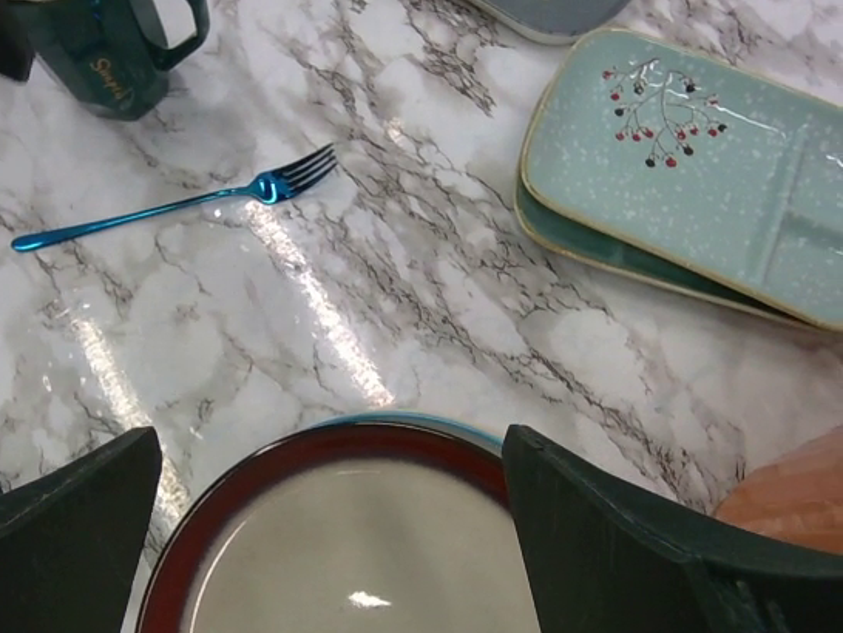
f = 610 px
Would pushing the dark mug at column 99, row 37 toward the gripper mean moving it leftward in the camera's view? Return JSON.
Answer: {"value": "no"}
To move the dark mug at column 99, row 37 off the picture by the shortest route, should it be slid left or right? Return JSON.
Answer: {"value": "left"}
